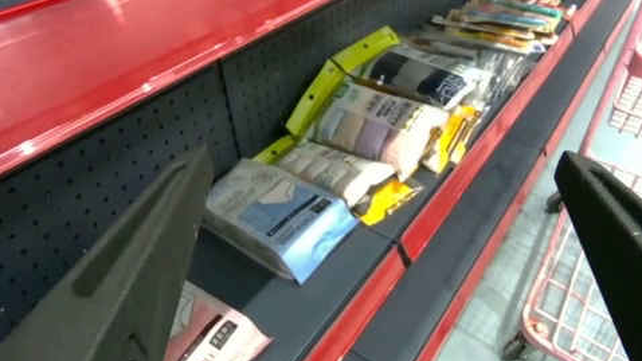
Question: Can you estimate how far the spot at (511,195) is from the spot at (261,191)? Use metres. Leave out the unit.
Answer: 0.730

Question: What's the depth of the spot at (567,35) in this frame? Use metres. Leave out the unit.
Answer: 0.971

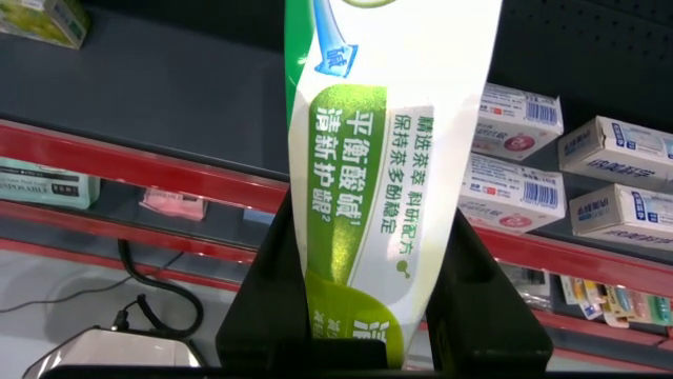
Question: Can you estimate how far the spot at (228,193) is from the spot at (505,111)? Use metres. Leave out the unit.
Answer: 0.274

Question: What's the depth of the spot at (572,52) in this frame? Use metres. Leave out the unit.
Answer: 0.421

